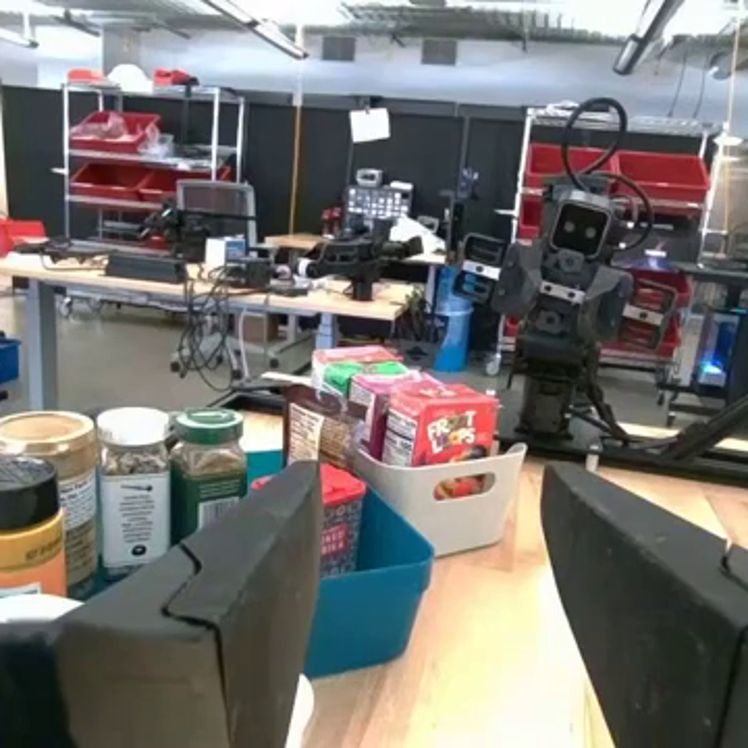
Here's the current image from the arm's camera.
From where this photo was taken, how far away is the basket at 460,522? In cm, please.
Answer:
51.1 cm
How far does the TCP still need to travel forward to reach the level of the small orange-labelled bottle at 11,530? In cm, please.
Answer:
18.2 cm
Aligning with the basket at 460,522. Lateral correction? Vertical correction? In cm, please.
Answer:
5.3 cm right, 22.0 cm down
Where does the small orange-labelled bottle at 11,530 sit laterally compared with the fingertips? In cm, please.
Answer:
18.7 cm left
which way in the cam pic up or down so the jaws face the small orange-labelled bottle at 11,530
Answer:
down
